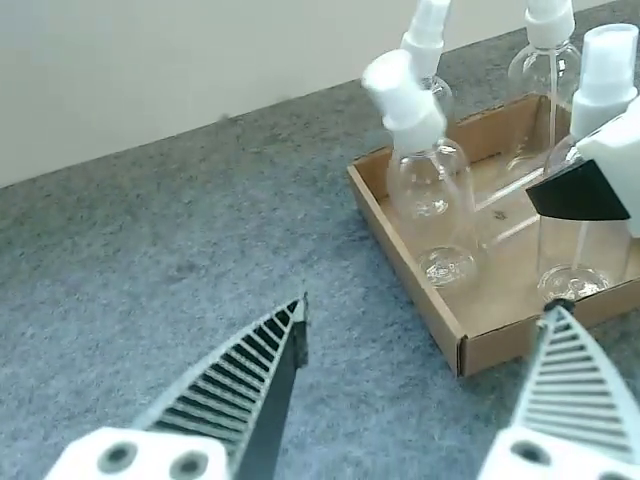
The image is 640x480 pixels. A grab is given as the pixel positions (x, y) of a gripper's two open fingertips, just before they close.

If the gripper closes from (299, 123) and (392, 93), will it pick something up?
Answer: No

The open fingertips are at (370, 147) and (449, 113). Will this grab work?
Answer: Yes

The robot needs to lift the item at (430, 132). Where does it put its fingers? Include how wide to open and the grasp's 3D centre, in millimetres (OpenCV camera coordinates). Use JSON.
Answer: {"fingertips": [[362, 151], [463, 113]], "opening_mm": 51, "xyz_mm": [44, -50, 212]}

